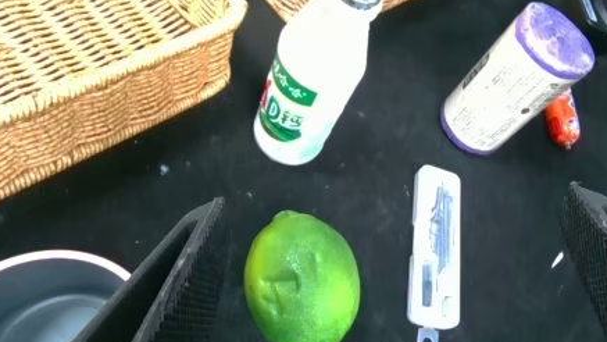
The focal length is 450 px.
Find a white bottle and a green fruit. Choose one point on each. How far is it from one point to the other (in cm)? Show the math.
White bottle: pixel (317, 71), depth ≈ 24.1 cm
Green fruit: pixel (302, 270), depth ≈ 23.5 cm
Offset in the image plane ≈ 10.6 cm
Depth offset = 24.1 - 23.5 = 0.6 cm
Distance = √(offset in the image plane² + depth offset²) = √(10.6² + 0.6²) = 10.6 cm
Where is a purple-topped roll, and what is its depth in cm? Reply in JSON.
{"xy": [536, 61], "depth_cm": 30.8}
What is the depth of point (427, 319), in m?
0.309
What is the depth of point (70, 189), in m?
0.263
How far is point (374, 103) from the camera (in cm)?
38.0
